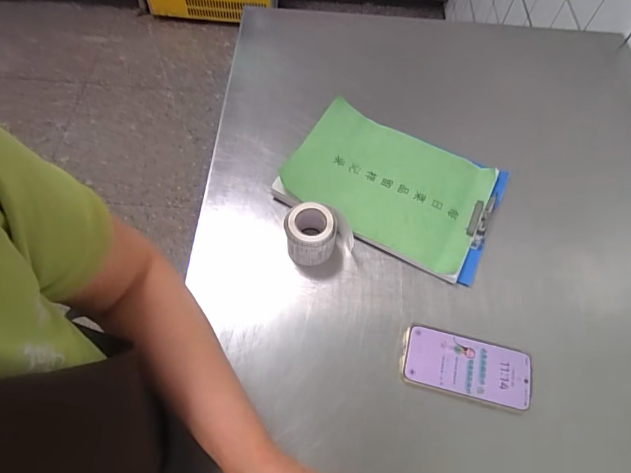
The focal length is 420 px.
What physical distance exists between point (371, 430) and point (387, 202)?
0.306m

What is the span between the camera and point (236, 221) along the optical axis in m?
0.613

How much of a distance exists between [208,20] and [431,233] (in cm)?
213.7

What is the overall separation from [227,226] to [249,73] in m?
0.351

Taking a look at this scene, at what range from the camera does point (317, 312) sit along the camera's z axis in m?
0.549

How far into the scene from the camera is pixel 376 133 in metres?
0.690

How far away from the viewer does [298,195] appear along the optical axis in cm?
61.0

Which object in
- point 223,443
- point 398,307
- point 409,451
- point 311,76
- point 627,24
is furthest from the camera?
point 627,24

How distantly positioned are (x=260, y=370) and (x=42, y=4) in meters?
2.649

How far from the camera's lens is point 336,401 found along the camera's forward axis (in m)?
0.505

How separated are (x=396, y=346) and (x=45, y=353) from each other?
39.9cm

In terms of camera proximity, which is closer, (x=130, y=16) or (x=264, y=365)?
(x=264, y=365)

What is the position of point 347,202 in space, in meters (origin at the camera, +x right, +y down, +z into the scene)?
(0.047, -0.049, 0.612)

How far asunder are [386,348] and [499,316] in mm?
586

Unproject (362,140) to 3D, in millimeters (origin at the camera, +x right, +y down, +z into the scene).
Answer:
(76, -154, 680)

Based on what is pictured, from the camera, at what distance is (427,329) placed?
1.745ft

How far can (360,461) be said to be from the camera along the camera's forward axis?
47.7 centimetres

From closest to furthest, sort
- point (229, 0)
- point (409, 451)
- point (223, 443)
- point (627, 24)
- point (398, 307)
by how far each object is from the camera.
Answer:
point (223, 443) < point (409, 451) < point (398, 307) < point (627, 24) < point (229, 0)

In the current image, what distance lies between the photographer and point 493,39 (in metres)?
0.868

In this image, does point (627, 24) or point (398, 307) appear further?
point (627, 24)

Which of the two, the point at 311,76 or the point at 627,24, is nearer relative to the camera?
the point at 311,76

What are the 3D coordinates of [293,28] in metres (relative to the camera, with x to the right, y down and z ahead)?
(-0.045, -0.427, 0.868)

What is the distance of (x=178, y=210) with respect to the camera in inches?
61.87
